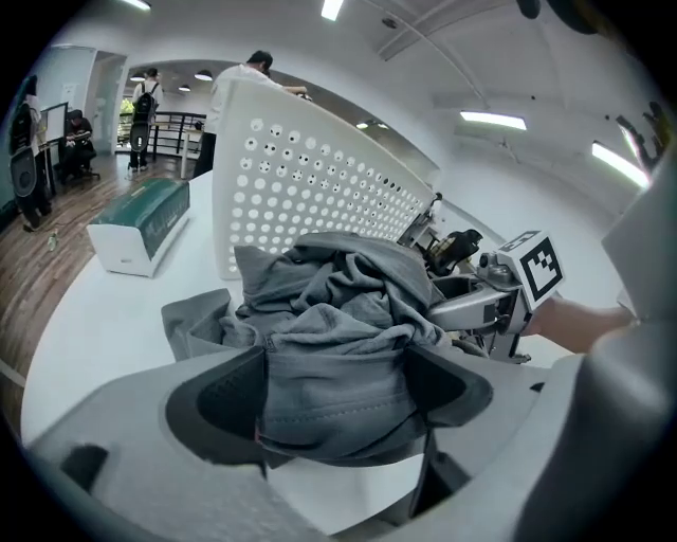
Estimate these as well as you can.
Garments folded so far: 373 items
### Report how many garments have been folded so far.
So far, 373 items have been folded.

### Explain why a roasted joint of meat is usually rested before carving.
Resting helps the meat hold on to its juices when it is cut.

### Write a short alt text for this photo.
Grey cloth beside a white perforated basket

### I'm wondering how far the surface at column 359, row 246 is from the basket wall at column 318, row 179. Report lengths in cm. Tell me briefly.
9.5 cm or so.

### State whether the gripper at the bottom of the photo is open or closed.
Open, jaws apart around fabric

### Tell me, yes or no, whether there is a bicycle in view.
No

